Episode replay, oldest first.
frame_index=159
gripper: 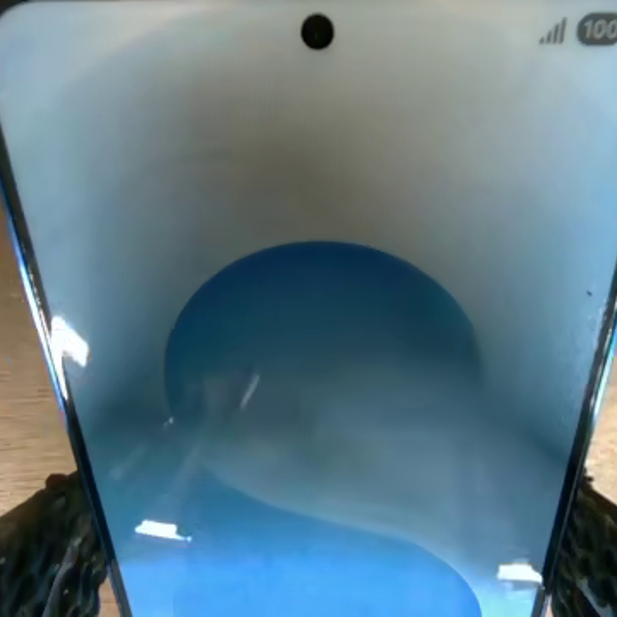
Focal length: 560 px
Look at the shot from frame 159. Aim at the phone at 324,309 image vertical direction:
up
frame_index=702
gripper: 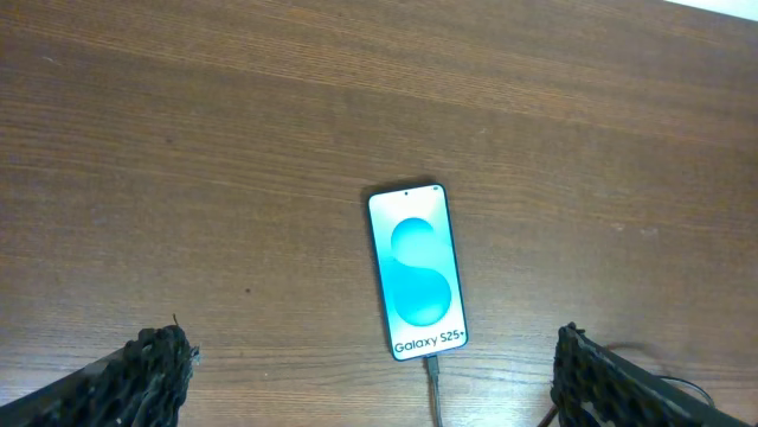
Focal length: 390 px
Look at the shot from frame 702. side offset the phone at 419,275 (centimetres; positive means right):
3.7
